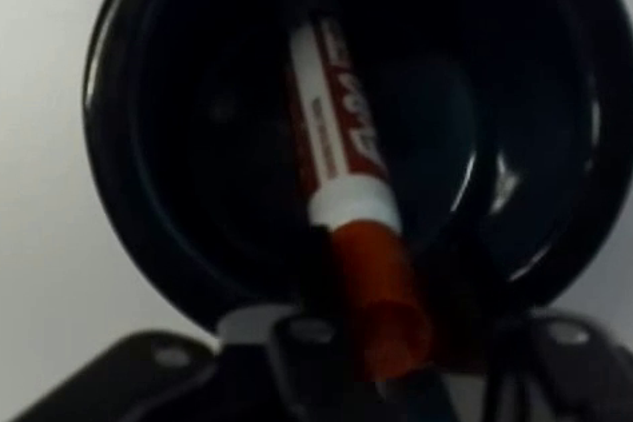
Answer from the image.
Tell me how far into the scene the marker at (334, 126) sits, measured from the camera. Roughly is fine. 8 in
